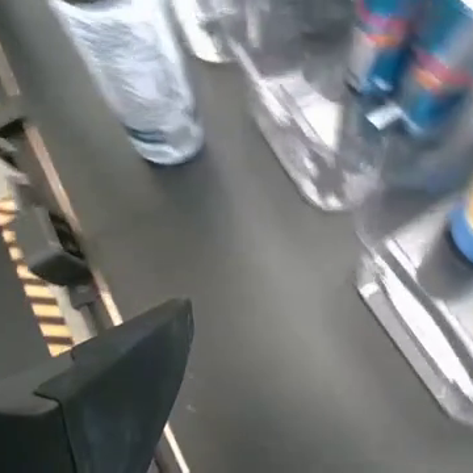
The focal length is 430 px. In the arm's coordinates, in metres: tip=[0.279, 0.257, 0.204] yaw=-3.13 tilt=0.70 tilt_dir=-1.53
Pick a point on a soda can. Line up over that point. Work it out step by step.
Soda can: pixel (465, 30)
Spot straight below the gripper: (325, 363)
Offset right in the picture ≈ 0.088 m
Offset up in the picture ≈ 0.193 m
Picture right, in the arm's axes = (cos(yaw), sin(yaw)) = (cos(-3.13), sin(-3.13)) = (-1.000, -0.012)
Picture up, in the arm's axes = (-sin(yaw), cos(yaw)) = (0.012, -1.000)
Move = offset right × picture right + offset up × picture up = 0.088 × (-1.000, -0.012) + 0.193 × (0.012, -1.000) = (-0.086, -0.194) m
Goal = tip + move = (0.279, 0.257) + (-0.086, -0.194) = (0.193, 0.063) m
Length of the move = √((-0.086)² + (-0.194)²) = 0.212 m
Lined up before the move (within 0.02 m)? 0.212 ≥ 0.02, so no
